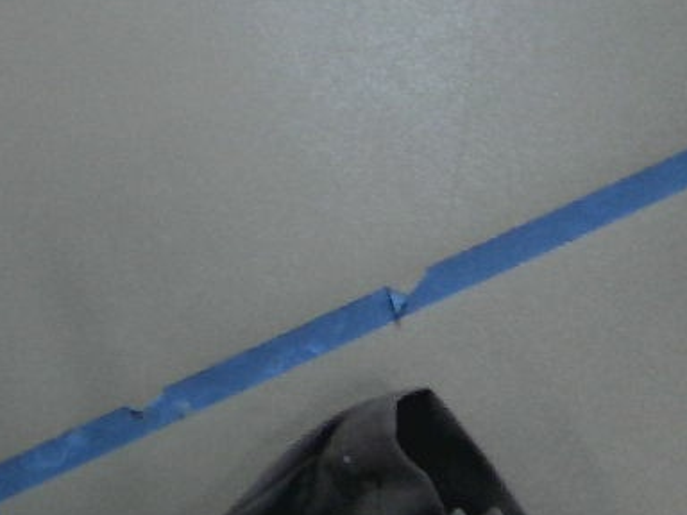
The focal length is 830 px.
The range from the camera to pixel (54, 469) is 21.9 cm.
From the lens, pixel (240, 101) is about 25.5 cm away.
From the viewpoint of this photo, pixel (394, 458) is 19.9 cm away.
From where the picture was taken, pixel (185, 376) is about 22.5 cm away.
Pixel (245, 317) has a depth from the camera of 23.0 cm.
The distance separating pixel (240, 101) and pixel (394, 458) is roughly 12.0 cm.
Seen from the camera, pixel (31, 378) lies at a depth of 22.9 cm.
